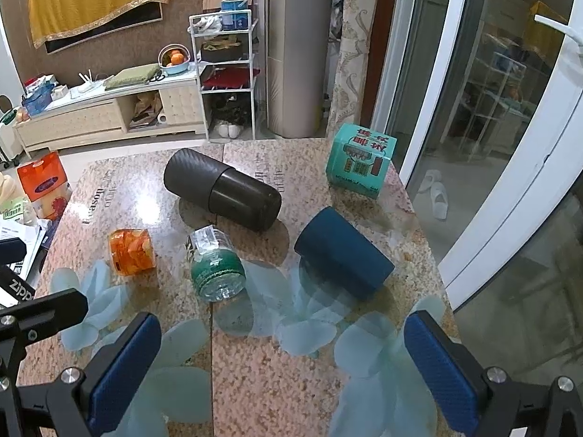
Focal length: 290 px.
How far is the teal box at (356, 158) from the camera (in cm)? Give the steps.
Actual size ≈ 8.9 cm
Endpoints: (330, 150), (387, 169)
Size in the image = √((387 - 330)² + (169 - 150)²) = 60 px
Depth = focal length × actual size / size in the image = 290 × 8.9 / 60 = 43.0 cm
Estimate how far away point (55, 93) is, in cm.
151.2
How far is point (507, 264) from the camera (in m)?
0.57
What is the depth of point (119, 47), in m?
1.52
